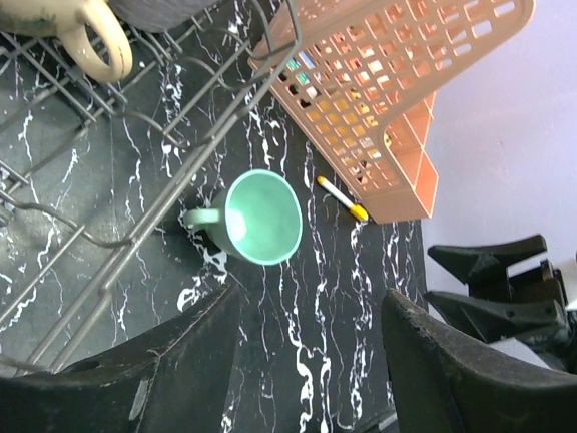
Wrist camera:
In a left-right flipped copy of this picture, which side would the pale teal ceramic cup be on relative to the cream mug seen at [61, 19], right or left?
left
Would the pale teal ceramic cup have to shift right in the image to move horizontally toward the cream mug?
no
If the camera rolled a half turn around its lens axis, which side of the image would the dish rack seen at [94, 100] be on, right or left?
right
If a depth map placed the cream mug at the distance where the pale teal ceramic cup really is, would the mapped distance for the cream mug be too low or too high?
too high
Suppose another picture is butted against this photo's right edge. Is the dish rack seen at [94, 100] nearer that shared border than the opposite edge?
no
